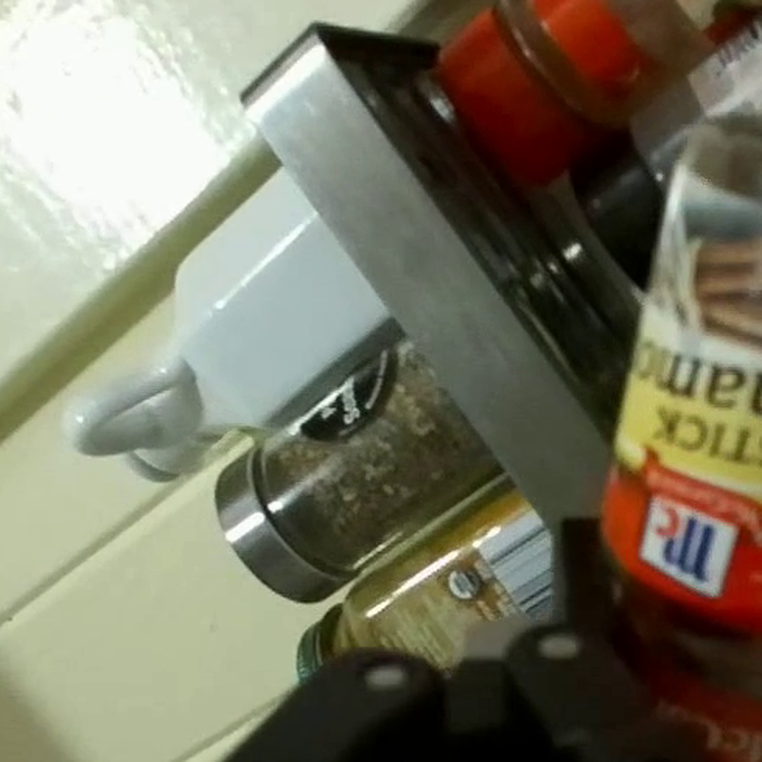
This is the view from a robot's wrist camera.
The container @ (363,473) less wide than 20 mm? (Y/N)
N

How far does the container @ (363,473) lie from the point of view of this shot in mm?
278 mm

